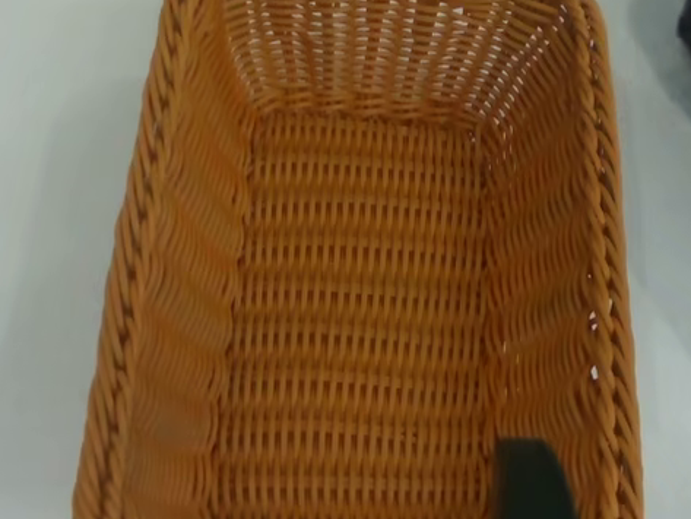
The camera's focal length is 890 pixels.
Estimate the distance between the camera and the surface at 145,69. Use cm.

48.7

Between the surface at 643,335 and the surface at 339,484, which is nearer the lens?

surface at 339,484

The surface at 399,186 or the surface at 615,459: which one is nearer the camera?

surface at 615,459

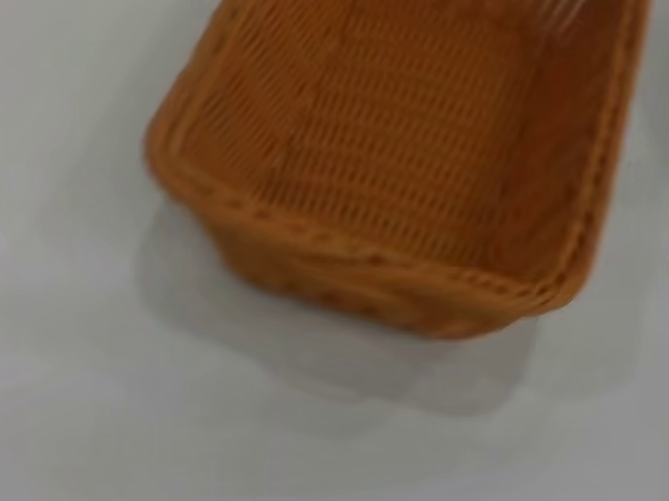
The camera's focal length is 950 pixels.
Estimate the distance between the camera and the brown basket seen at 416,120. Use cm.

53.8

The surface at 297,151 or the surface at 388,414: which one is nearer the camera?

surface at 388,414

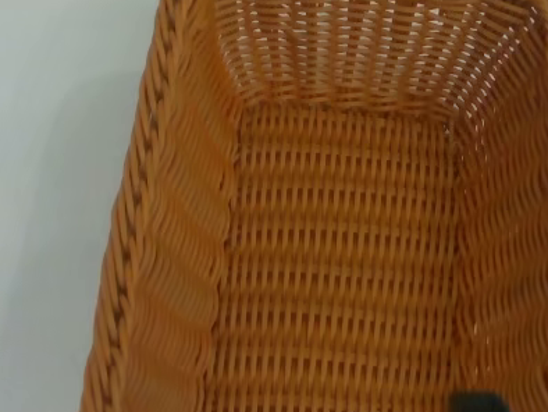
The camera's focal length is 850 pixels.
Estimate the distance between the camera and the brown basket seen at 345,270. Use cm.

43.1

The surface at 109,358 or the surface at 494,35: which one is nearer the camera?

surface at 109,358

